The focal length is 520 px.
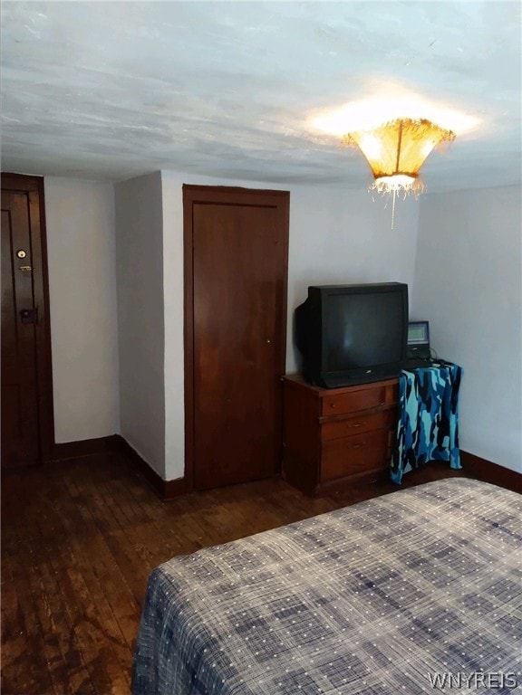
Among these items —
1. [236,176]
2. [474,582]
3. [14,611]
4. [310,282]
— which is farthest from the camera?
[310,282]

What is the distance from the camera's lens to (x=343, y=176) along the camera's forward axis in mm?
3170

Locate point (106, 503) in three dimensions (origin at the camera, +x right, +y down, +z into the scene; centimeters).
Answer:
(-102, 103, 345)

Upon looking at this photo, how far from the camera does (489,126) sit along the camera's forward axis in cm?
190

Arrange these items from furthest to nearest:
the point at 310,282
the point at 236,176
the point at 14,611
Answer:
1. the point at 310,282
2. the point at 236,176
3. the point at 14,611

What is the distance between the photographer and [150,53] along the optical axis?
1.24 metres

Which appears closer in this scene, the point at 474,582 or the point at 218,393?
the point at 474,582

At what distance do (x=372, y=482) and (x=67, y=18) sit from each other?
3.44 m

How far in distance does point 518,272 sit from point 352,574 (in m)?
2.73

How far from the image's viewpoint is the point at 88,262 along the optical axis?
155 inches

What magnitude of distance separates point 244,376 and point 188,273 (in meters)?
0.84

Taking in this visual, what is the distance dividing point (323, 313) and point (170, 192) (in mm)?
1216

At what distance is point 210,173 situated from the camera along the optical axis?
317 centimetres

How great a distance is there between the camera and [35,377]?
3.89 metres

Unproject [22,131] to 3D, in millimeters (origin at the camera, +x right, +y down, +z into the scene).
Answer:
(-971, -879, 2129)

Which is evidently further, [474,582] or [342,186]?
[342,186]

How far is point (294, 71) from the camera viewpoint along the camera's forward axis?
135 cm

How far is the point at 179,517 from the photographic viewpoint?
3295 millimetres

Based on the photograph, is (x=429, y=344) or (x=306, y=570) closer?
(x=306, y=570)

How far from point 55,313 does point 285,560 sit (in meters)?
2.83

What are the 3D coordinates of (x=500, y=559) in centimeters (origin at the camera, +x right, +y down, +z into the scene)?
(82, 73, 179)

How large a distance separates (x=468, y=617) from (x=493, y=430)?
2610mm

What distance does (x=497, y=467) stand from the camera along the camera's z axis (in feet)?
12.6
